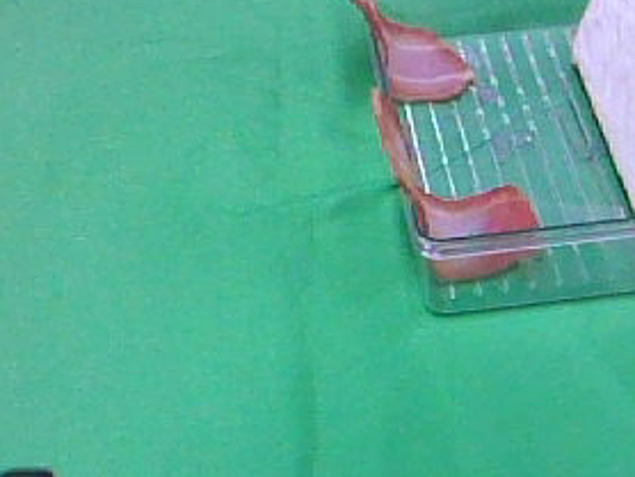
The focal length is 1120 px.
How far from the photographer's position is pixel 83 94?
548 millimetres

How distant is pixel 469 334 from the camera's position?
442mm

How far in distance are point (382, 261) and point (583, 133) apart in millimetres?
119

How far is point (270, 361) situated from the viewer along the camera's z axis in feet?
1.438

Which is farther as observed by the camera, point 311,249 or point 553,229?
point 311,249

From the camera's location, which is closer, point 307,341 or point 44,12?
point 307,341

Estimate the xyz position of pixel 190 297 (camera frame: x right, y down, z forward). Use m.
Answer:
(-0.052, 0.024, 0.462)

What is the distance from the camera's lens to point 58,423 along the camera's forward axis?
426 mm

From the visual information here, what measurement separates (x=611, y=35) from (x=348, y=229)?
0.147 metres

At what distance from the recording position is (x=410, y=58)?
0.542m

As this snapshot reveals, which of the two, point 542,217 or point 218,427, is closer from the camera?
point 218,427

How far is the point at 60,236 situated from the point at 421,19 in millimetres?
207

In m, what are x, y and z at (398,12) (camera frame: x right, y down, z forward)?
(0.040, -0.111, 0.554)

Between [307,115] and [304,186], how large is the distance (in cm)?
4.6

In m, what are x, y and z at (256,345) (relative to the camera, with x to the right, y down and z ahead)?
(-0.024, 0.042, 0.444)

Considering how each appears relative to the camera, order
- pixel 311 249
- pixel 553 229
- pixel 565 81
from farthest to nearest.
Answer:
pixel 565 81, pixel 311 249, pixel 553 229

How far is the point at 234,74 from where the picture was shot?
55.3 cm

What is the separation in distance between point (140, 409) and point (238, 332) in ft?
0.163

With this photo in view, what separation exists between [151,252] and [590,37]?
22.3 centimetres

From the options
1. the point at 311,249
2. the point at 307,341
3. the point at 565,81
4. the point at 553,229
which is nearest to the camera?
the point at 553,229

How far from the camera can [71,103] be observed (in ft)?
1.788

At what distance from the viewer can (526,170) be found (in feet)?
1.633

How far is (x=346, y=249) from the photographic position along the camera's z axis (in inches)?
18.66
